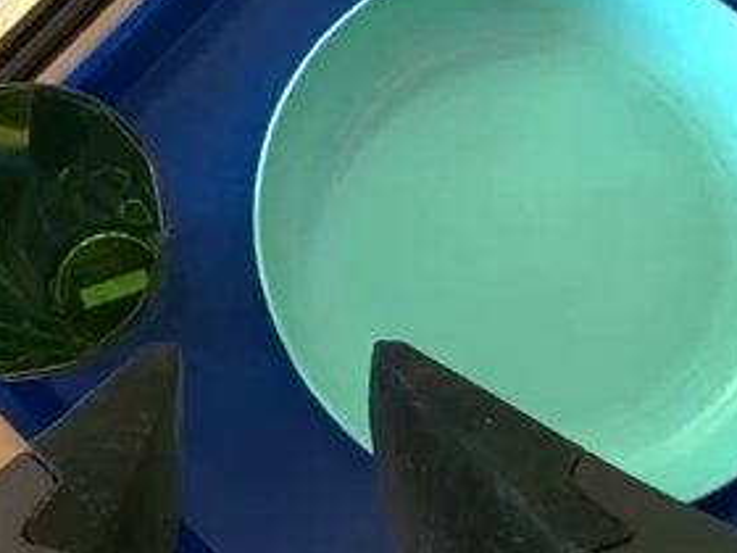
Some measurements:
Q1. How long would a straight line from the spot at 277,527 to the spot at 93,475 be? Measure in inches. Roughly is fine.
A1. 13

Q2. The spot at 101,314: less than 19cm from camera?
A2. No.

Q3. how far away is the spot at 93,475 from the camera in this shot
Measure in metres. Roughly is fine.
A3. 0.07

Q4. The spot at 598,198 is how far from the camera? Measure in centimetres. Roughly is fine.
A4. 43

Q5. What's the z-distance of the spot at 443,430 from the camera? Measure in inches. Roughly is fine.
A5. 3

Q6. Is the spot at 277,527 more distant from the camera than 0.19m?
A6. Yes.

